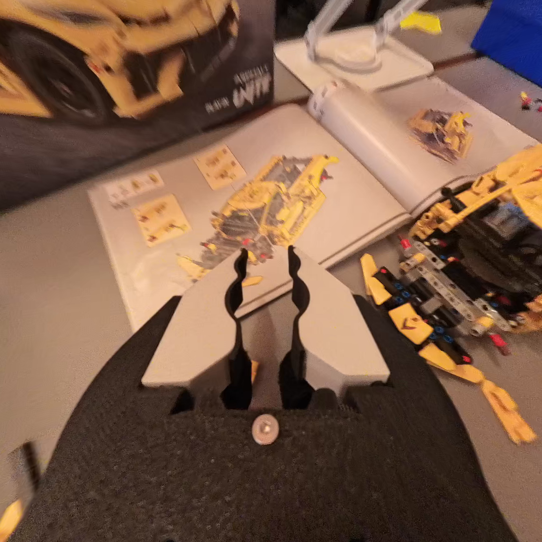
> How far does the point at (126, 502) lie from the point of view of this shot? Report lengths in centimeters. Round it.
4 centimeters
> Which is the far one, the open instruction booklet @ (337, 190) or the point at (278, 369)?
the open instruction booklet @ (337, 190)
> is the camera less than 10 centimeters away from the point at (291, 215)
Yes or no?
no
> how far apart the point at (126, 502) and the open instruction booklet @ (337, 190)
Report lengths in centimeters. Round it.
24 centimeters
